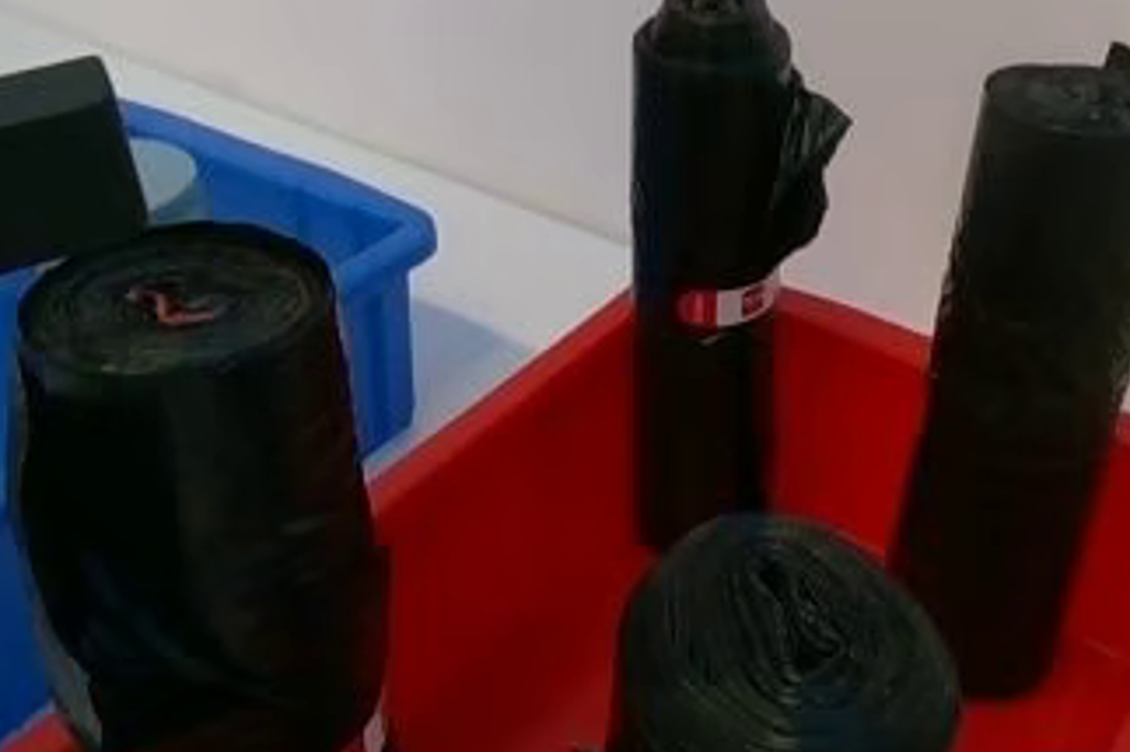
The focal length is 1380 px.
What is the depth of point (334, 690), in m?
0.23
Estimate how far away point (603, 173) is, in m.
0.54
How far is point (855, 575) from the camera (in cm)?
16.2
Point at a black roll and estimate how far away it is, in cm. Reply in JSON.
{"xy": [1079, 204], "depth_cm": 27.9}
